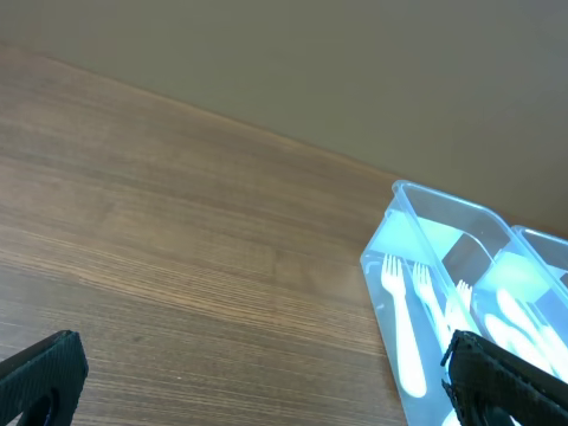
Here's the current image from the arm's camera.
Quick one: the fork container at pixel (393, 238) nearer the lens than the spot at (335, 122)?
Yes.
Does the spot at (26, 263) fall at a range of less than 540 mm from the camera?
Yes.
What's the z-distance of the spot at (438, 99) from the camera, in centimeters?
Approx. 59.3 cm.
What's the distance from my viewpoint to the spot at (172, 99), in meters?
Approx. 0.576 m.
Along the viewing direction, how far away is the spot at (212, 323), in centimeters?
Approx. 29.2 cm.
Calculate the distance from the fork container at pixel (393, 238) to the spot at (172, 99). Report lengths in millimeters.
Approx. 388 mm.
